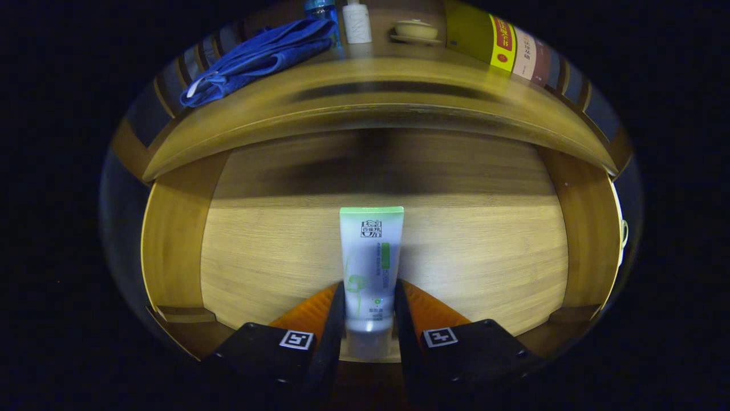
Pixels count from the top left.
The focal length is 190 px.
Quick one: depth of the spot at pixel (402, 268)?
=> 156 mm
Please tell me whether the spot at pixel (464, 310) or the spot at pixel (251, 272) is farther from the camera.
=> the spot at pixel (251, 272)
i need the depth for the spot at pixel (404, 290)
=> 125 mm
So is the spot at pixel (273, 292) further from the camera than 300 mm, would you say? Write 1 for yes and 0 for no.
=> 0
